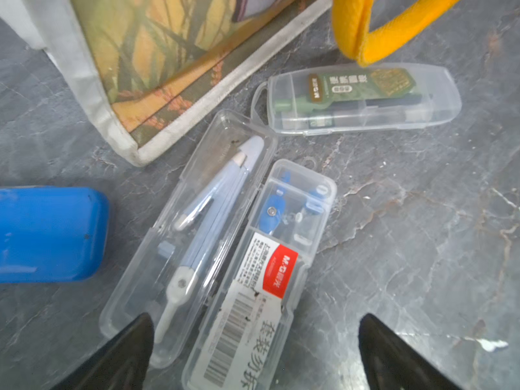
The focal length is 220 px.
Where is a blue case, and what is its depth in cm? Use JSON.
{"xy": [24, 234], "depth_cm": 12.1}
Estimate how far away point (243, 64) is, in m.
0.17
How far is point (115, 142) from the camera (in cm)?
14.2
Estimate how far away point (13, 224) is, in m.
0.12
